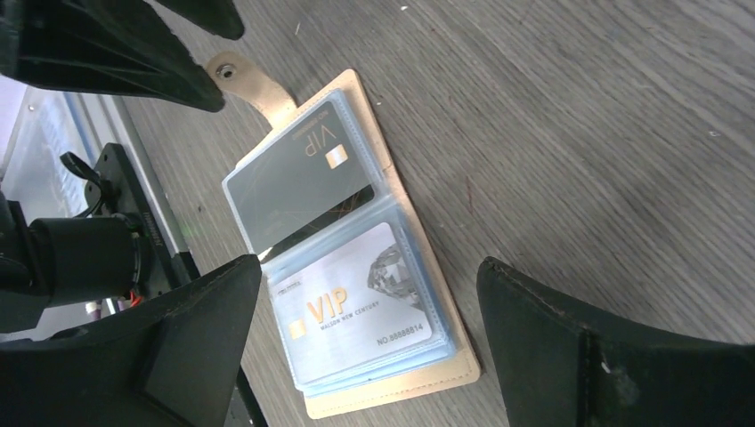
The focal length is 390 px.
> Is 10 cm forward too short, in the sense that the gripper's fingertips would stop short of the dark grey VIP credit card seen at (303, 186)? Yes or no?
No
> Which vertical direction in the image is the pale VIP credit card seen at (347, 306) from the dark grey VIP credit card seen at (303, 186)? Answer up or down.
Down
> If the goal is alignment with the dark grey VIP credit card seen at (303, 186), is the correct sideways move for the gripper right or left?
Left
